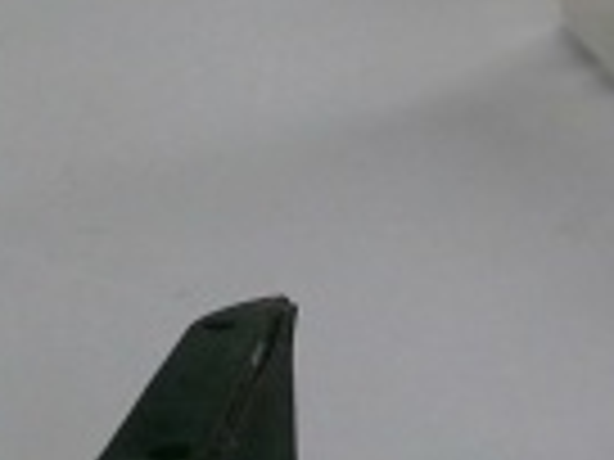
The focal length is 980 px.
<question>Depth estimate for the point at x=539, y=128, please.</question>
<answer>27.3 cm</answer>
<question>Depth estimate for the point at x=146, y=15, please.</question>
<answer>33.1 cm</answer>
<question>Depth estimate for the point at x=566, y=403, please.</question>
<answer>20.4 cm</answer>
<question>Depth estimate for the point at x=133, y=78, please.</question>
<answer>30.6 cm</answer>
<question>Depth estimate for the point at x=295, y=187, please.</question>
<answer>26.4 cm</answer>
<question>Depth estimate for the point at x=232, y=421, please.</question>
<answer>7.9 cm</answer>
